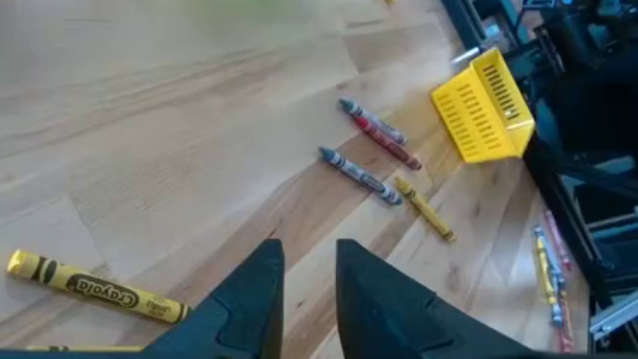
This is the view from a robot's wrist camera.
<question>Give the horizontal offset in the image from the fingertips to the greyish crayon at x=332, y=157. (Unit: cm) Answer in JSON. Use signs: + is right.</question>
<answer>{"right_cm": 3.2}</answer>
<question>Give the horizontal offset in the image from the fingertips to the yellow crayon at x=31, y=266. (Unit: cm) Answer in JSON. Use signs: + is right.</question>
<answer>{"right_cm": -9.7}</answer>
<question>Give the horizontal offset in the image from the fingertips to the yellow bin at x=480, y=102. (Unit: cm) Answer in JSON. Count right as positive.</question>
<answer>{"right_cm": 20.7}</answer>
<question>Give the horizontal offset in the image from the fingertips to the red crayon at x=376, y=134. (Unit: cm) Answer in JSON. Count right as positive.</question>
<answer>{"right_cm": 7.7}</answer>
<question>How far does the hand have to reach forward to get level with the yellow crayon at x=31, y=266, in cm? Answer in JSON.</question>
<answer>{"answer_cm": 4.8}</answer>
<question>Please estimate how far the yellow bin lies ahead of the gripper tips along its pointing axis. (Unit: cm) Answer in JSON.</question>
<answer>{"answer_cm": 38.0}</answer>
<question>Would the greyish crayon at x=332, y=157 remain out ahead of the end effector after it moves 34cm forward? Answer in JSON.</question>
<answer>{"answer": false}</answer>
<question>How should the TCP move vertically in its camera image, up or down, to point straight at the yellow crayon at x=31, y=266? Answer in JSON.</question>
<answer>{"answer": "down"}</answer>
